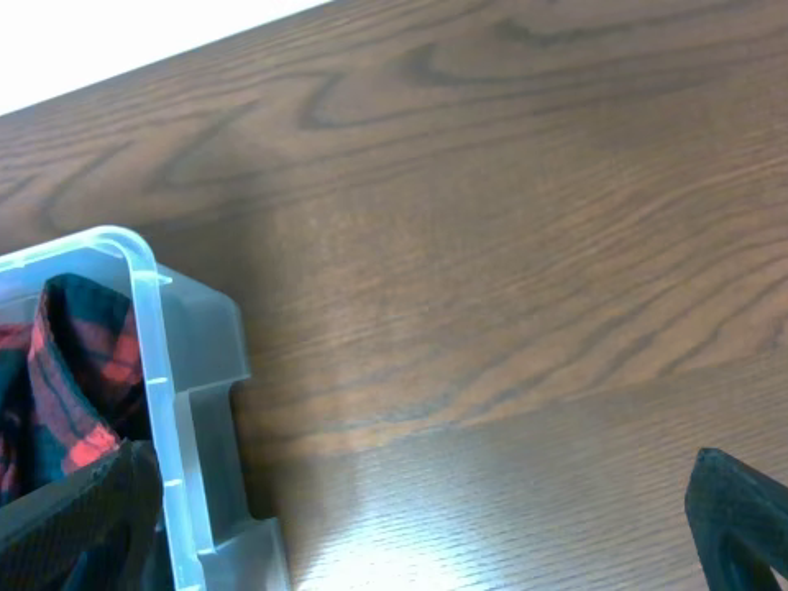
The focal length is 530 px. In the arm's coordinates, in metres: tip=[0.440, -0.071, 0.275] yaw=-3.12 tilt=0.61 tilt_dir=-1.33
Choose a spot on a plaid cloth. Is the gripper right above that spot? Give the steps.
Plaid cloth: pixel (22, 391)
Spot straight below the gripper: (485, 408)
Gap right in the image ≈ -0.222 m
Gap up in the image ≈ 0.012 m
Image right, in the arm's axes = (cos(yaw), sin(yaw)) = (cos(-3.12), sin(-3.12)) = (-1.000, -0.022)
Image up, in the arm's axes = (-sin(yaw), cos(yaw)) = (0.022, -1.000)
Move = gap right × image right + gap up × image up = -0.222 × (-1.000, -0.022) + 0.012 × (0.022, -1.000) = (0.222, -0.007) m
New position = tip + move = (0.440, -0.071) + (0.222, -0.007) = (0.662, -0.078) m
Distance to move = √(0.222² + (-0.007)²) = 0.222 m
Lined up (within 0.02 m)? 0.222 ≥ 0.02, so no
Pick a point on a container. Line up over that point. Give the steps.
Container: pixel (225, 547)
Spot straight below the gripper: (485, 408)
Gap right in the image ≈ -0.138 m
Gap up in the image ≈ -0.072 m
Image right, in the arm's axes = (cos(yaw), sin(yaw)) = (cos(-3.12), sin(-3.12)) = (-1.000, -0.022)
Image up, in the arm's axes = (-sin(yaw), cos(yaw)) = (0.022, -1.000)
Move = gap right × image right + gap up × image up = -0.138 × (-1.000, -0.022) + (-0.072) × (0.022, -1.000) = (0.136, 0.075) m
New position = tip + move = (0.440, -0.071) + (0.136, 0.075) = (0.576, 0.004) m
Distance to move = √(0.136² + 0.075²) = 0.155 m
Lined up already (within 0.02 m)? 0.155 ≥ 0.02, so no
